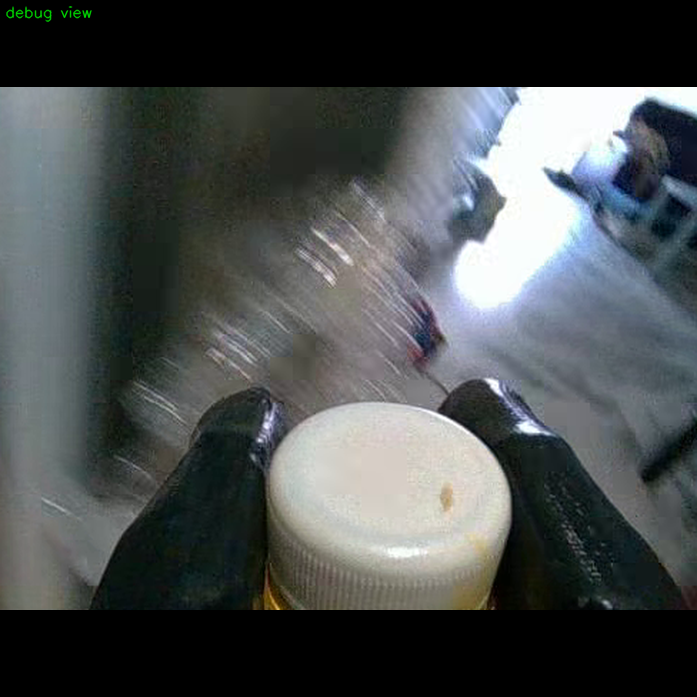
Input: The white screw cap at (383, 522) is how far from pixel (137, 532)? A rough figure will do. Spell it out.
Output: twenty-six millimetres
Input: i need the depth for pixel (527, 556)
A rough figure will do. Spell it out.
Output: sixty-three millimetres
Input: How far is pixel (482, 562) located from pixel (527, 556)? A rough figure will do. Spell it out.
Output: five millimetres
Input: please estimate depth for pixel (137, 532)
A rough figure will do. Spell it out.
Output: sixty millimetres
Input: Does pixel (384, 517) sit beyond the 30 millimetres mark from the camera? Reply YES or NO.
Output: YES
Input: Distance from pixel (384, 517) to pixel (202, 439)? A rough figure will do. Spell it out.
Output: twenty-seven millimetres
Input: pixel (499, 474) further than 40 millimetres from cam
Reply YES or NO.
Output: YES
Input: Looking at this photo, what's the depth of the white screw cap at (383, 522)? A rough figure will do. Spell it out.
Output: sixty-two millimetres
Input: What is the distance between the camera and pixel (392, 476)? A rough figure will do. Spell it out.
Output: sixty-eight millimetres
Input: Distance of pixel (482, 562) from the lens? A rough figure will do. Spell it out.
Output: sixty-two millimetres
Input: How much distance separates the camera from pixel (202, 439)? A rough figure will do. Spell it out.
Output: seventy-four millimetres
